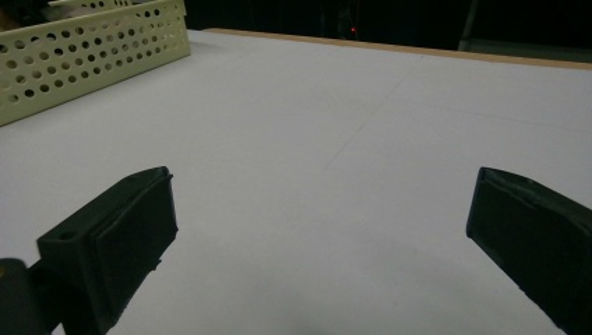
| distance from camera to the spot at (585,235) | 2.4 inches |
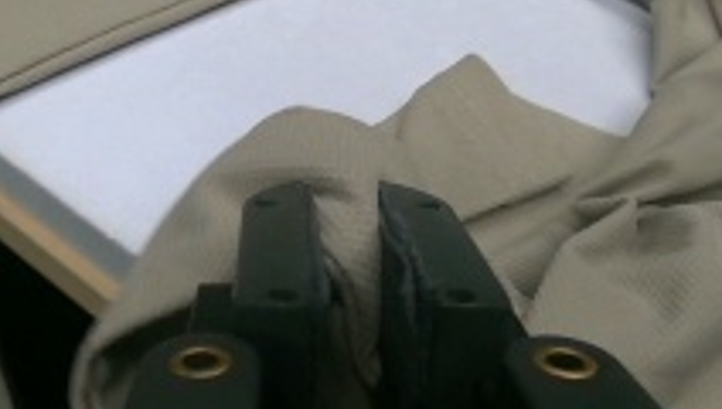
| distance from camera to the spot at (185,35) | 8.2 inches |
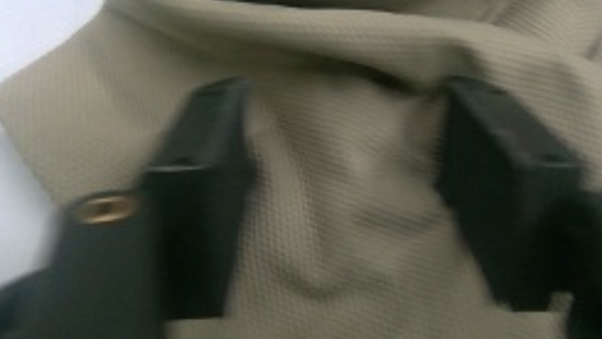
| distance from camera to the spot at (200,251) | 3.1 inches |
